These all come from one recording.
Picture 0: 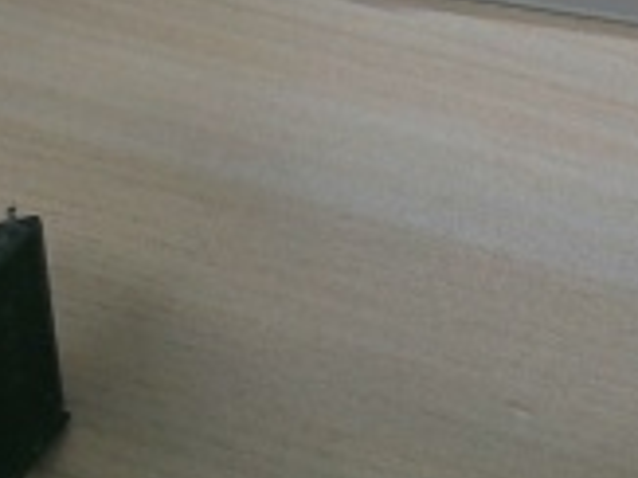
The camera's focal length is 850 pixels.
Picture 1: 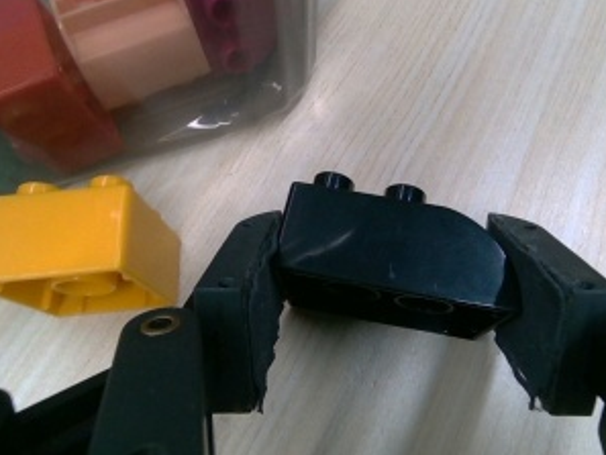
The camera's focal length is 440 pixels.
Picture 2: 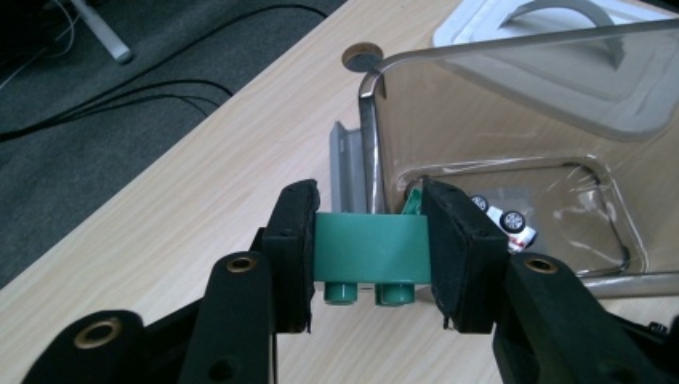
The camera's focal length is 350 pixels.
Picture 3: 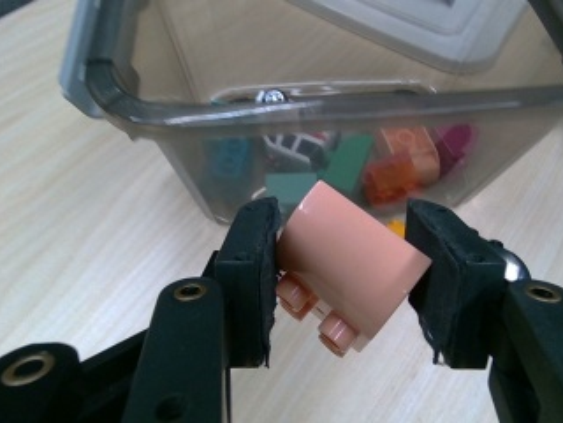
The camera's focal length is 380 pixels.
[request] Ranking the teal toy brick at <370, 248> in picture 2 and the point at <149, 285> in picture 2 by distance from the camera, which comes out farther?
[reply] the point at <149, 285> in picture 2
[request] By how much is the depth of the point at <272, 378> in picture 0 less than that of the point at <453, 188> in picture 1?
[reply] 2.3 centimetres
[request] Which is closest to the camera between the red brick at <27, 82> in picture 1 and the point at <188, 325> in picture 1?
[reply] the point at <188, 325> in picture 1
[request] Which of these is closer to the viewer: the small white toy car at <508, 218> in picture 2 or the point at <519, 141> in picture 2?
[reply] the small white toy car at <508, 218> in picture 2
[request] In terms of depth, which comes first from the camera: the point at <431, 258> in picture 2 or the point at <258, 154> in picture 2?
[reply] the point at <431, 258> in picture 2
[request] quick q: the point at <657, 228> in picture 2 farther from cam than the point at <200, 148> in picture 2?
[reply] nope
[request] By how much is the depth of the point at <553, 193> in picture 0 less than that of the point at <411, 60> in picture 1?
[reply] 3.4 centimetres
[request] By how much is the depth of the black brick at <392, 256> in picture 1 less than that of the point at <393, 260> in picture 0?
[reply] 2.3 centimetres
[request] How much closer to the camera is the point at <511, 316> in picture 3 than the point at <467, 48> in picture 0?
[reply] 5.3 centimetres
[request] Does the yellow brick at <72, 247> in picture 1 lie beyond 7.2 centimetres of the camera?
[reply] yep
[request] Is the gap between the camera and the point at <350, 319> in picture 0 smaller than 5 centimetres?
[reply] nope
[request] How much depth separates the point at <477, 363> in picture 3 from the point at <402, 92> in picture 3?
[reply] 24.1 centimetres
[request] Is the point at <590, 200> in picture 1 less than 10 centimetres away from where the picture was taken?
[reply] nope
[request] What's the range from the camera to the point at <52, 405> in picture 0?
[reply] 8.6 centimetres
